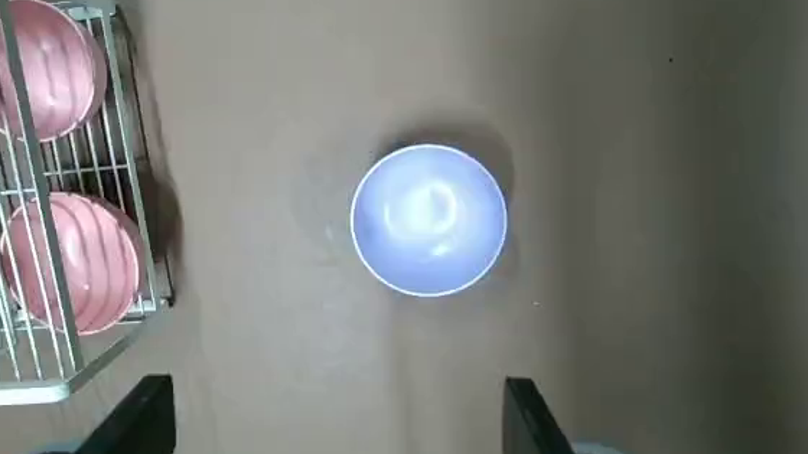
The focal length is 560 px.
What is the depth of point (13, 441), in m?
0.64
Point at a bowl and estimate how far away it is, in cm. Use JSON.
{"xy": [429, 219], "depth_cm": 53.6}
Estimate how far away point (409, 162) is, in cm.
52.2
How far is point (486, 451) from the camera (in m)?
0.58
